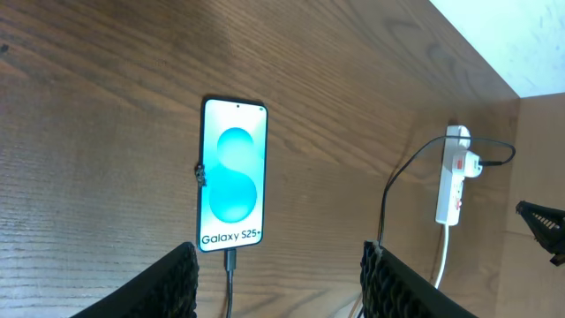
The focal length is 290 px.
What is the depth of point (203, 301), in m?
0.300
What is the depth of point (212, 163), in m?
0.291
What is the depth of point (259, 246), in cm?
33.8
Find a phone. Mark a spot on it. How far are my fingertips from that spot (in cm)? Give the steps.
Where the fingertips would meet: at (281, 260), depth ~ 9.5 cm
Phone: at (234, 117), depth ~ 30.2 cm
Ahead = object depth - fingertip depth = 30.2 - 9.5 = 20.7 cm
Right of the fingertips ~ -5.2 cm
Down from the fingertips ~ -7.7 cm
Total distance = sqrt(ahead**2 + right**2 + down**2) = sqrt(20.7**2 + (-5.2)**2 + (-7.7)**2) = 22.7 cm
